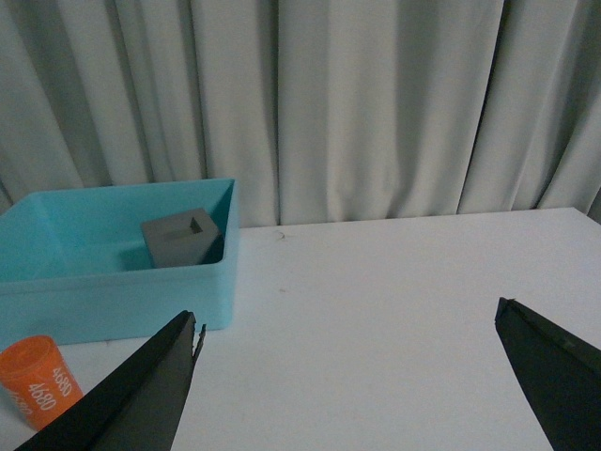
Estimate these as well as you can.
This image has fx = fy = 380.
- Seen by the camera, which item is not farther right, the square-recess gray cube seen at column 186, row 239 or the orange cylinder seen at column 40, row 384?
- The orange cylinder
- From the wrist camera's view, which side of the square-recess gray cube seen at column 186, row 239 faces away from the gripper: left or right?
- Left
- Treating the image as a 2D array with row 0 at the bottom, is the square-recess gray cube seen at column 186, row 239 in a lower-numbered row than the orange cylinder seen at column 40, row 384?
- No
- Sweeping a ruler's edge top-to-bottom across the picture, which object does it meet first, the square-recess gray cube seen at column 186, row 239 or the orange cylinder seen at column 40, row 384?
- The square-recess gray cube
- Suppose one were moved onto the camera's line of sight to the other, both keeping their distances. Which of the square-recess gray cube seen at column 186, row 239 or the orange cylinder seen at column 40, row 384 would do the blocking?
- The orange cylinder
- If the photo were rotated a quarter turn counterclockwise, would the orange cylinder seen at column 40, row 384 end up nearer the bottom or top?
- Bottom
